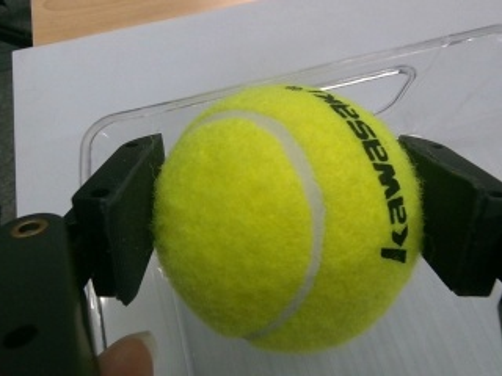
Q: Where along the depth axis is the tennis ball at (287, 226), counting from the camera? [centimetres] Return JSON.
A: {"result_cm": 7}
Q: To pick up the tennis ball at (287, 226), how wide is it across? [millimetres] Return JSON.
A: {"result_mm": 67}
